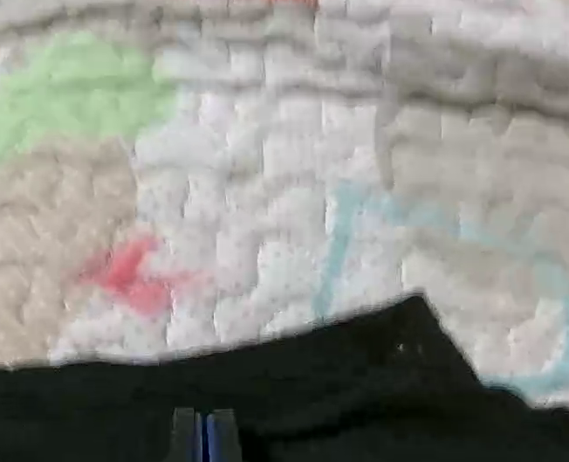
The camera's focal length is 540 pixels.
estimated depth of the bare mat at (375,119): 7.9 inches.
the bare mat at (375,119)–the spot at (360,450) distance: 5.0 inches.
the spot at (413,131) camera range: 7.8 inches.
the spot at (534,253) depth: 6.8 inches.
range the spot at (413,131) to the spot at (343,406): 4.6 inches.
